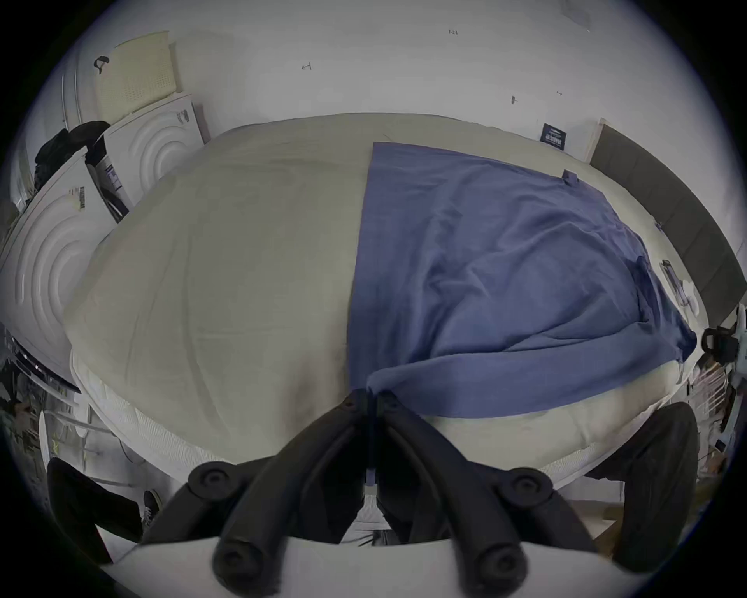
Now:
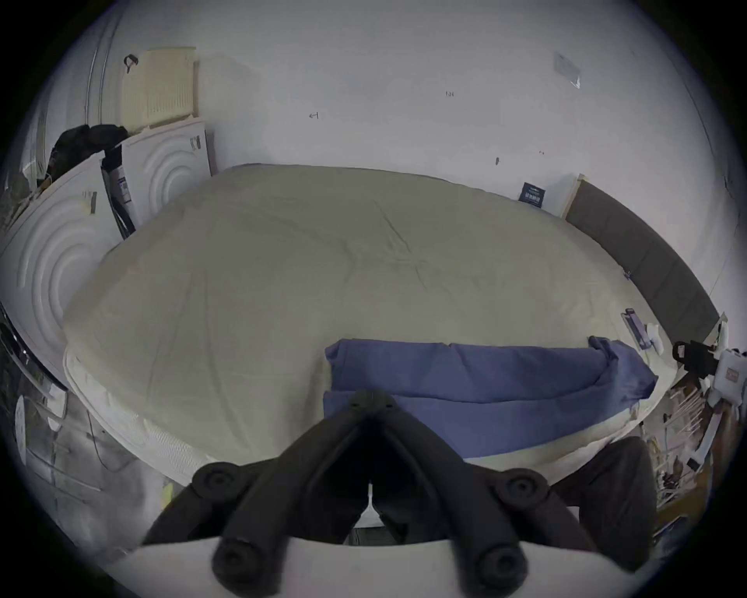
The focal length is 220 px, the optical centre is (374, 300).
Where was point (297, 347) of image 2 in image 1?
[289, 291]
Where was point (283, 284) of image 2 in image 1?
[274, 221]
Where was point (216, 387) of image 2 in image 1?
[191, 356]
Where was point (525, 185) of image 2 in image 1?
[545, 126]
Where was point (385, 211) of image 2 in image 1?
[394, 142]
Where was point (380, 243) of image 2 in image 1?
[392, 169]
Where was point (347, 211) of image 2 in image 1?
[350, 145]
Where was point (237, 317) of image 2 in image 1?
[217, 267]
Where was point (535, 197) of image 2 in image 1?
[557, 139]
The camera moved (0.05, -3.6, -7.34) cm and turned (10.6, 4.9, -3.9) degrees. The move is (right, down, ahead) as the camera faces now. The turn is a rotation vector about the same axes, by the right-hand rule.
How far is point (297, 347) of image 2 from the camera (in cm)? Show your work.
Match in image 1: (289, 291)
Lens distortion: small
With the camera's turn undone = (289, 291) rotated by (-10.6, -4.9, 3.9) degrees = (265, 326)
Parallax in x = 265 − 297 = -32 px
Pixels from centre = 265 − 374 = -109 px
Depth = (focal length × move right − pixels from centre × move ahead) ÷ parallax = (220 × 0.05 − (-109) × (-7.34)) ÷ (-32) = (11 − 800.06) ÷ (-32) = -789.06 ÷ (-32) = 24.7 cm
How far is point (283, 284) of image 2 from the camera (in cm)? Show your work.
Match in image 1: (274, 221)
Lens distortion: too large to triangulate
Depth ≈ 31.6 cm
